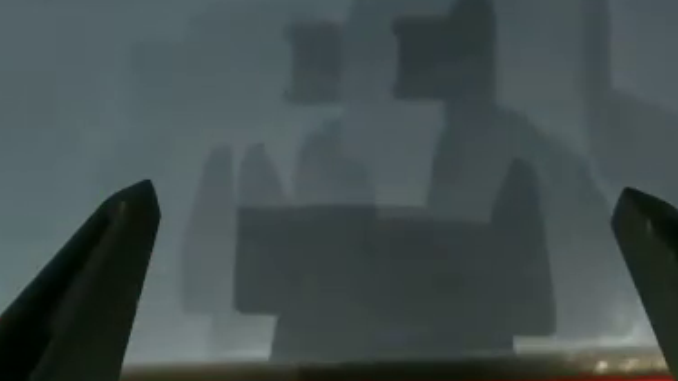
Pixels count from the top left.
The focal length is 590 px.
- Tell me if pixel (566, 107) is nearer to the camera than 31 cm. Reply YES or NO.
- YES
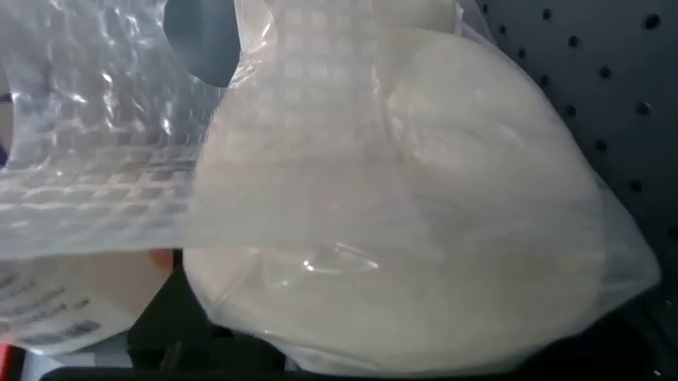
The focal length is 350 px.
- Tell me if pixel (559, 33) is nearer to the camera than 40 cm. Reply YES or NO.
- YES
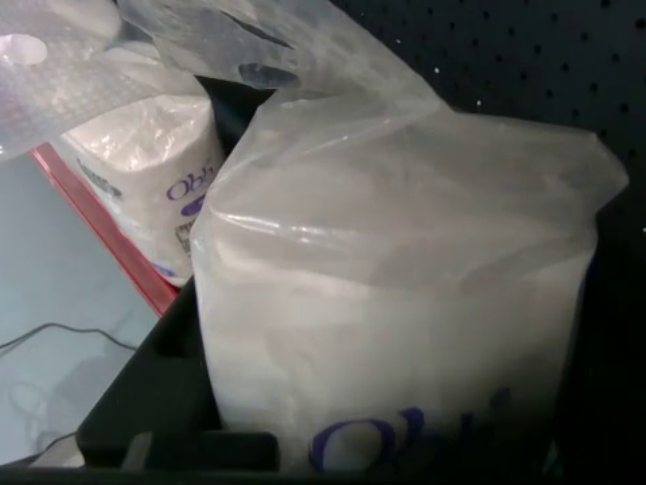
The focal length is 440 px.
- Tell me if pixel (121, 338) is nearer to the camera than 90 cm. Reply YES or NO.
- NO
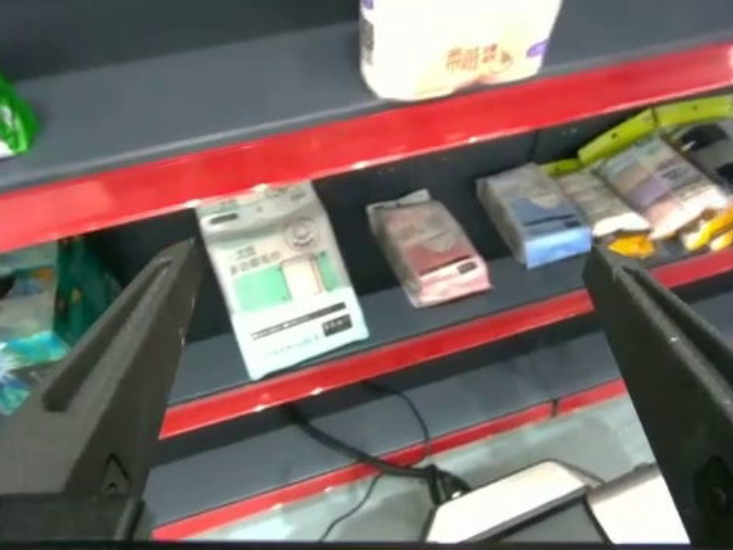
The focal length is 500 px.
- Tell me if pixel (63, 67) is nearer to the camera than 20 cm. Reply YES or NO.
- NO
